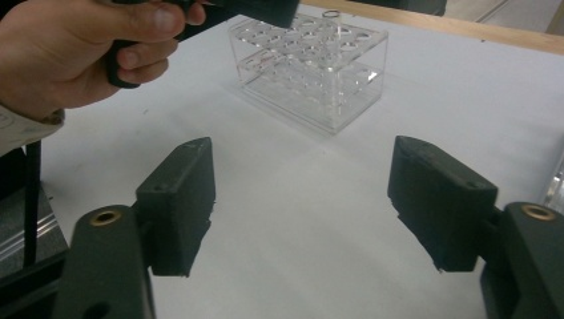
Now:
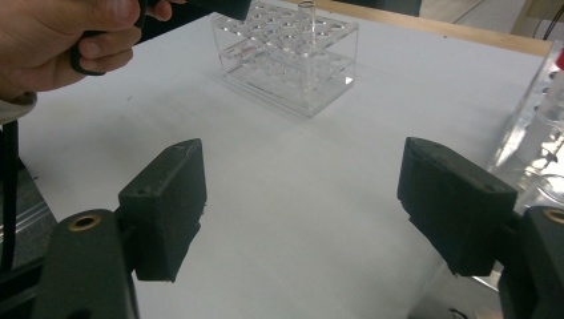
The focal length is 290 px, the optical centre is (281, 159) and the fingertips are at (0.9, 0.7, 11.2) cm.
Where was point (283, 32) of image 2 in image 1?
[305, 43]
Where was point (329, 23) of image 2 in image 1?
[355, 31]
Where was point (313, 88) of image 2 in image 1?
[337, 104]
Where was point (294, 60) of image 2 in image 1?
[317, 72]
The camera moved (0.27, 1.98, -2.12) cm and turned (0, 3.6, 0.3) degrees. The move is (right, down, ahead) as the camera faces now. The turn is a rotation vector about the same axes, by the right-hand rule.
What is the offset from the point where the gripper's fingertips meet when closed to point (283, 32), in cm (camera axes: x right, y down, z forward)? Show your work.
Match in image 1: (305, 43)
Lens distortion: small
Corrected for the turn = (305, 43) rotated by (0, -3.6, -0.3) degrees = (286, 43)
Disparity in y = 43 - 32 = 11 px
Pixels from centre = 43 - 159 = -116 px
Depth = (focal length * move down - pixels from centre * move ahead) / disparity = (290 * 1.98 - (-116) * (-2.12)) / 11 = (574.2 - 245.92) / 11 = 328.28 / 11 = 29.8 cm
Right of the camera = (x - centre x) * depth / focal length = (283 - 281) * 29.8 / 290 = 0.2 cm
Down from the camera = (y - centre y) * depth / focal length = (32 - 159) * 29.8 / 290 = -13.1 cm
Offset = (right, down, depth) - fingertips = (0.2, -13.1, 29.8) - (0.9, 0.7, 11.2) = (-0.7, -13.8, 18.6) cm
Between the fingers? no
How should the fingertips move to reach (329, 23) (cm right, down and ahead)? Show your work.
Match in image 1: (355, 31)
Lens distortion: small
Corrected for the turn = (355, 31) rotated by (0, -3.6, -0.3) degrees = (335, 32)
Disparity in y = 32 - 23 = 9 px, too small to triangulate
Depth ~ 30.8 cm
Right of the camera ~ 5.1 cm
Down from the camera ~ -14.6 cm
Offset = (right, down, depth) - fingertips = (5.1, -14.6, 30.8) - (0.9, 0.7, 11.2) = (4.2, -15.3, 19.6) cm
Between the fingers? no
